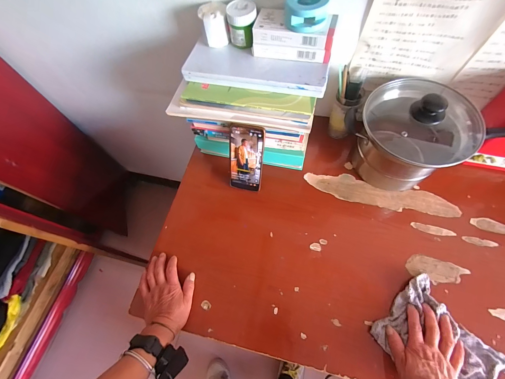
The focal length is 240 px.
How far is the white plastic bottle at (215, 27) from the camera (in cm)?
49.5
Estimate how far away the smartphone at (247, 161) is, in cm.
55.2
